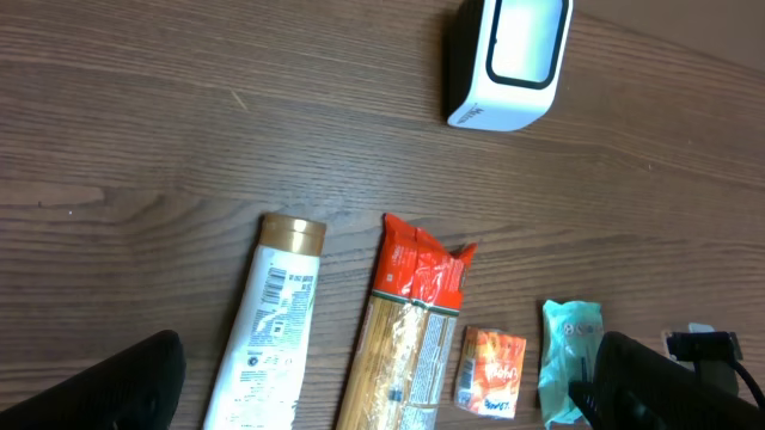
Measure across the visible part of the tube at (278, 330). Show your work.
Real span ≈ 5.5 cm
Opposite edges: (236, 319), (307, 338)
Apparent span = √((307 - 236)² + (338 - 319)²) = 73 px
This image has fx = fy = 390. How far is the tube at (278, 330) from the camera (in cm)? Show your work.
Distance from the camera = focal length × real span / apparent span = 390 × 5.5 / 73 = 29.4 cm
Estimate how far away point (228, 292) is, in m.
0.310
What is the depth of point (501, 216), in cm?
40.3
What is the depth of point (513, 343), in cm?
36.9
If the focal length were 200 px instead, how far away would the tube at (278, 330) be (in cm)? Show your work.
Distance from the camera = focal length × real span / apparent span = 200 × 5.5 / 73 = 15.1 cm
